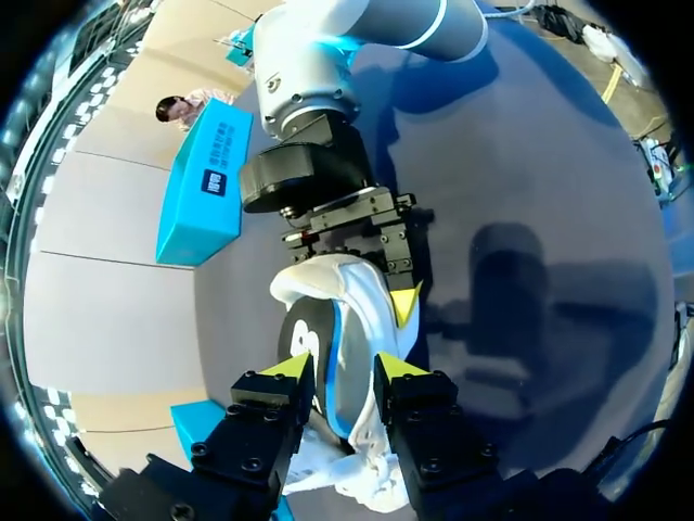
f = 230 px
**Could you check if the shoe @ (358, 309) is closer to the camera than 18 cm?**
yep

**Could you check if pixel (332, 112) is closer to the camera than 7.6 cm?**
nope

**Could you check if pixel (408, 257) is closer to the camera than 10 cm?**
nope

